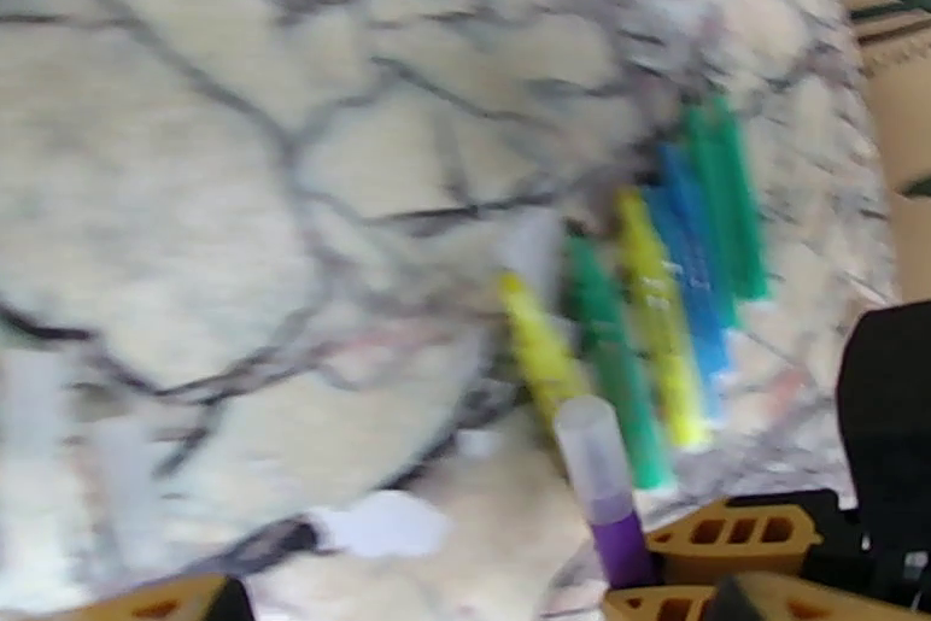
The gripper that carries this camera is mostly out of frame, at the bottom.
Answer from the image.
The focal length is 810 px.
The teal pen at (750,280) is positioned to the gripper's right.
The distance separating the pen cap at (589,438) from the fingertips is 11 centimetres.
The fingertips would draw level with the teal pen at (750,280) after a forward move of 28 centimetres.
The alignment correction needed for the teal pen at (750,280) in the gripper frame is 16 centimetres right and 13 centimetres down.
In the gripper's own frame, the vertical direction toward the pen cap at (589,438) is down.
